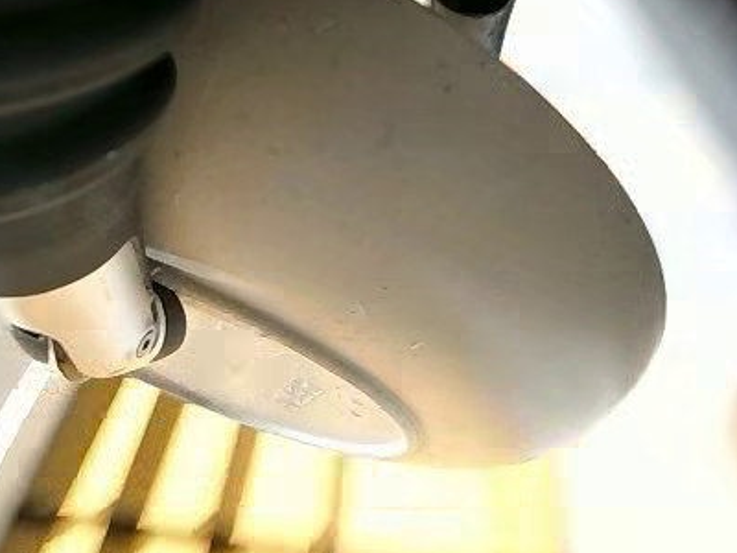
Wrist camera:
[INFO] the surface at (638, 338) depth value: 131 millimetres
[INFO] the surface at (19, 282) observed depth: 66 millimetres
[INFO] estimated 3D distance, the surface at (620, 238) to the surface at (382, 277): 44 millimetres
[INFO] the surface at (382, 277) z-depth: 94 millimetres
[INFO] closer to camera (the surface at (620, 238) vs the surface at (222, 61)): The surface at (222, 61)
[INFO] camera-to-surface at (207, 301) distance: 99 millimetres
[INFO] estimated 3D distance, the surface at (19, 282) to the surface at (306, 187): 39 millimetres
